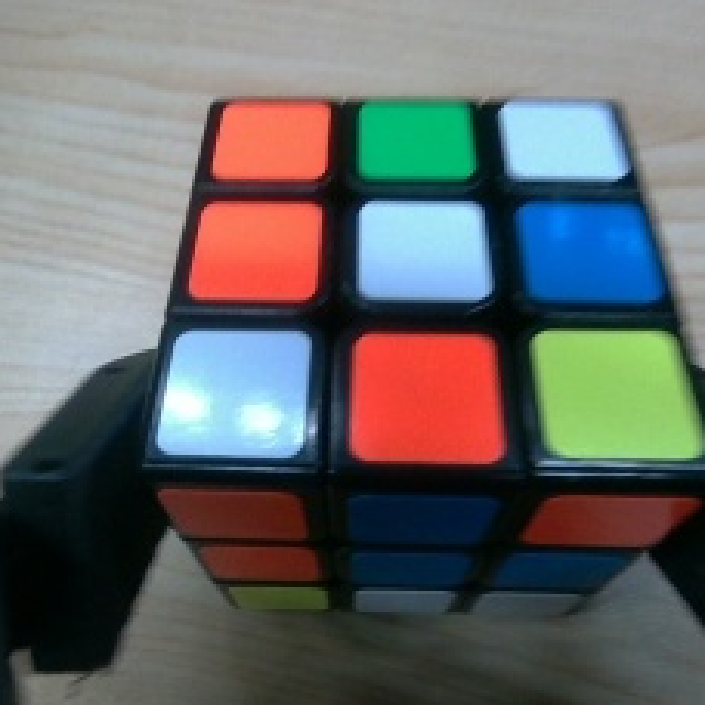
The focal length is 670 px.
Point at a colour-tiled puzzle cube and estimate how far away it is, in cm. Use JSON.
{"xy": [431, 449], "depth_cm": 5.9}
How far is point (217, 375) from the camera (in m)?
0.063
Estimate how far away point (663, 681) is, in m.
0.103
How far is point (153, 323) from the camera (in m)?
0.143
